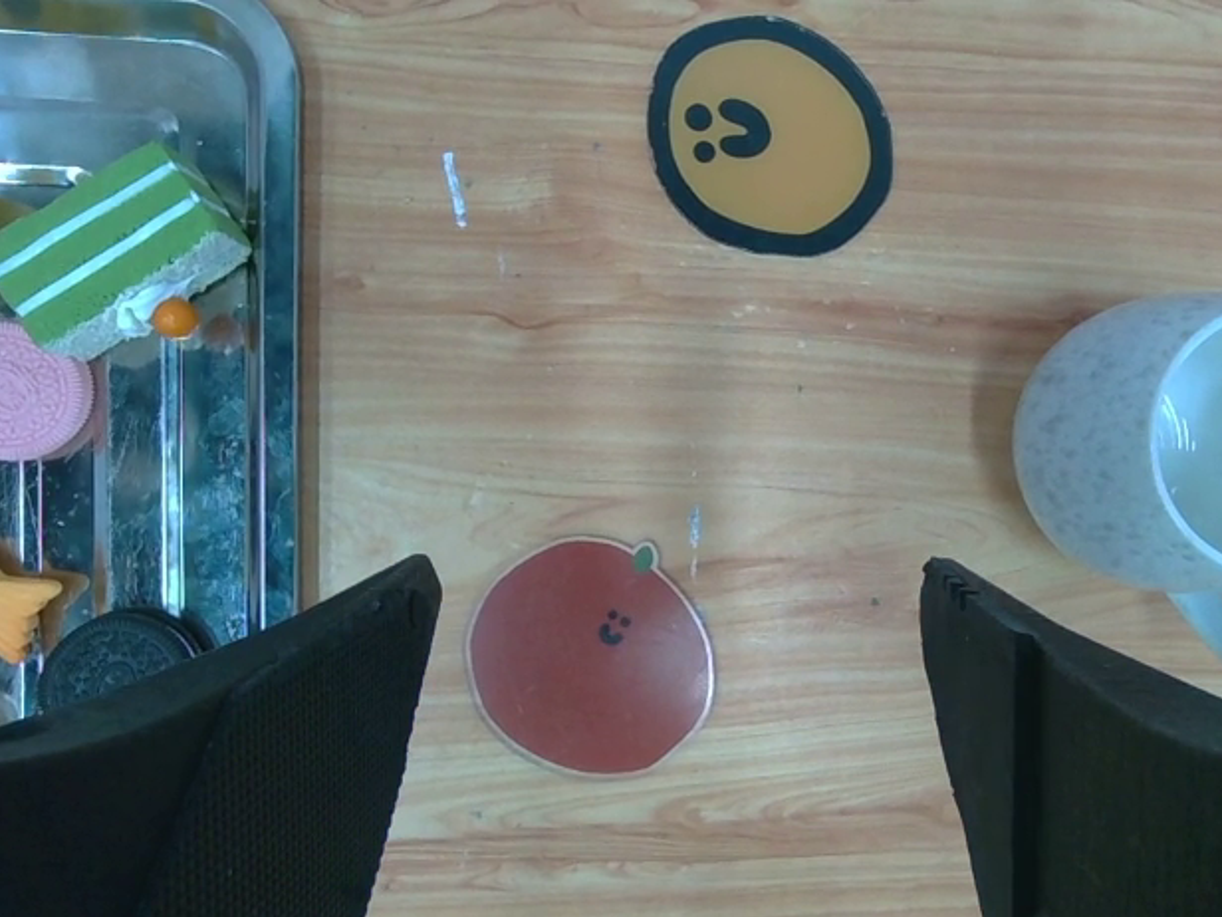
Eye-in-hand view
Q: In which direction, right or left, would the white mug seen at (1211,447) travel across the frame if it were brought toward the middle?
A: left
Q: If you stood in front of the camera looking at it, would the white mug seen at (1211,447) be on your right?
A: no
